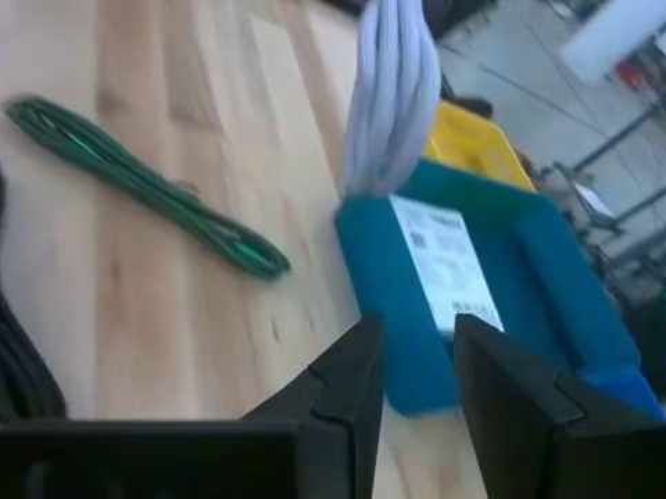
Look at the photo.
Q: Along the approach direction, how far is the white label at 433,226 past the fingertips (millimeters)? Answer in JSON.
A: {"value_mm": 255}
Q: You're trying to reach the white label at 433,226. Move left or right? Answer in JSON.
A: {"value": "right"}
